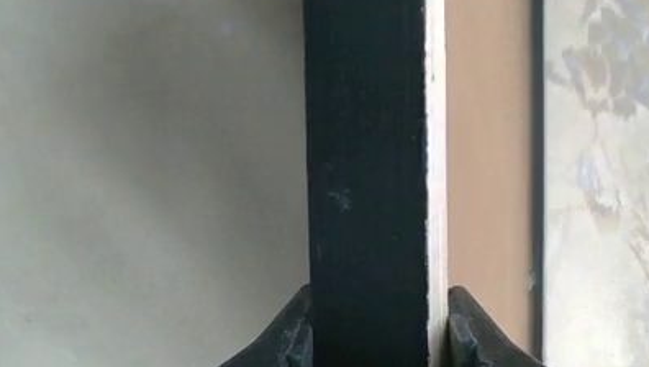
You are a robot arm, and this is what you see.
Query: When you look at this photo, can you tell me which of the two, the spot at (562, 54) or the spot at (108, 317), is positioned farther away from the camera that took it?
Result: The spot at (562, 54)
Query: Find the depth of the spot at (163, 208). Give it in centimeters. Round it. Write numbers in words.
Result: Thirty-six centimetres
Query: Give the range difference of the spot at (225, 33) relative to the spot at (379, 89). Give it in centimeters. Round it. Write numbers in words.
Result: Twenty-six centimetres
Query: Depth to the spot at (325, 174), please. Give it in centimeters. Round it. Write numbers in words.
Result: Eleven centimetres
Query: Measure how far the spot at (562, 54) and the spot at (379, 89) are from each other. Give it in centimeters. Round it. Write numbers in words.
Result: Thirty-seven centimetres
Query: Camera distance of the spot at (233, 174)? Give it in centimeters. Round it. Write numbers in words.
Result: Thirty-seven centimetres
Query: Checking: how far is the spot at (108, 317) from the spot at (163, 208)? Give it in centimeters. Round it. Write numbers in words.
Result: Six centimetres
Query: Straight-line distance, the spot at (233, 174) to the spot at (325, 174)? Give it in centimeters. Round it. Write numbers in words.
Result: Twenty-seven centimetres
